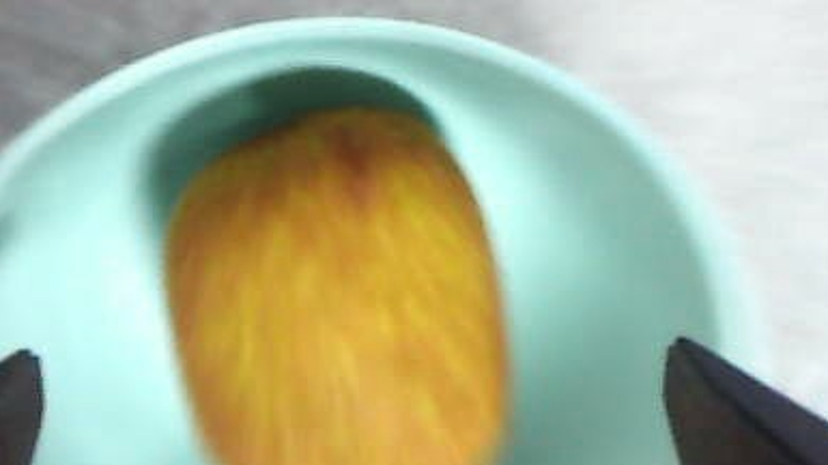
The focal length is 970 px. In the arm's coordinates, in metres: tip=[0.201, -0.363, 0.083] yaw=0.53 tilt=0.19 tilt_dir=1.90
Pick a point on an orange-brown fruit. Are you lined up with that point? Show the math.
Orange-brown fruit: at (340, 319)
Spot straight below the gripper: (360, 317)
Offset right in the picture ~ -0.003 m
Offset up in the picture ~ -0.001 m
Picture right, in the arm's axes = (cos(yaw), sin(yaw)) = (cos(0.53), sin(0.53)) = (0.863, 0.506)
Picture up, in the arm's axes = (-sin(yaw), cos(yaw)) = (-0.506, 0.863)
Move = offset right * picture right + offset up * picture up = -0.003 * (0.863, 0.506) + (-0.001) * (-0.506, 0.863) = (-0.002, -0.002) m
New position = tip + move = (0.201, -0.363) + (-0.002, -0.002) = (0.199, -0.365) m
Distance to move = sqrt((-0.002)**2 + (-0.002)**2) = 0.003 m
Lined up (within 0.02 m)? 0.003 < 0.02, so yes
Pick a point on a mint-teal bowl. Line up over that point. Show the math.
Mint-teal bowl: at (601, 446)
Spot straight below the gripper: (360, 317)
Offset right in the picture ~ 0.050 m
Offset up in the picture ~ -0.045 m
Picture right, in the arm's axes = (cos(yaw), sin(yaw)) = (cos(0.53), sin(0.53)) = (0.863, 0.506)
Picture up, in the arm's axes = (-sin(yaw), cos(yaw)) = (-0.506, 0.863)
Move = offset right * picture right + offset up * picture up = 0.050 * (0.863, 0.506) + (-0.045) * (-0.506, 0.863) = (0.066, -0.014) m
New position = tip + move = (0.201, -0.363) + (0.066, -0.014) = (0.267, -0.377) m
Distance to move = sqrt(0.066**2 + (-0.014)**2) = 0.067 m
Lined up before the move (within 0.02 m)? 0.067 >= 0.02, so no
